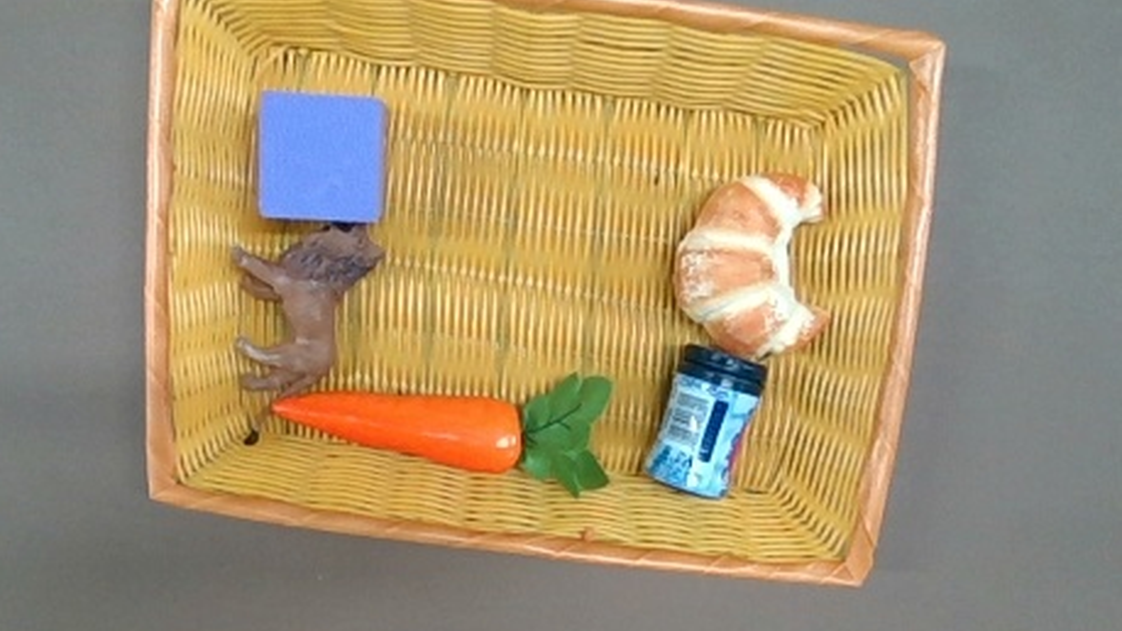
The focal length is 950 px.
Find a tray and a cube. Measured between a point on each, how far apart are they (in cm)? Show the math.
Tray: pixel (565, 118), depth ≈ 52.7 cm
Cube: pixel (321, 140), depth ≈ 46.5 cm
Gap in the image plane ≈ 12.9 cm
Depth gap = 52.7 - 46.5 = 6.2 cm
Distance = √(gap in the image plane² + depth gap²) = √(12.9² + 6.2²) = 14.3 cm
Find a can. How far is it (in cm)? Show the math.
Location: (717, 387)
Edges: (682, 491), (727, 356)
Apparent span = √((727 - 682)² + (491 - 356)²) = 142 px
Real span ≈ 7.6 cm
Distance from the camera = focal length · real span / apparent span = 950 · 7.6 / 142 = 50.8 cm
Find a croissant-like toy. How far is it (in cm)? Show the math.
Location: (734, 258)
Edges: (746, 178), (753, 358)
Apparent span = √((753 - 746)² + (358 - 178)²) = 180 px
Real span ≈ 9.6 cm
Distance from the camera = focal length · real span / apparent span = 950 · 9.6 / 180 = 50.7 cm
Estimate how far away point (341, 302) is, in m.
0.527
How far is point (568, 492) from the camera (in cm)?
53.8
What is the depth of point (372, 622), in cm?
57.4
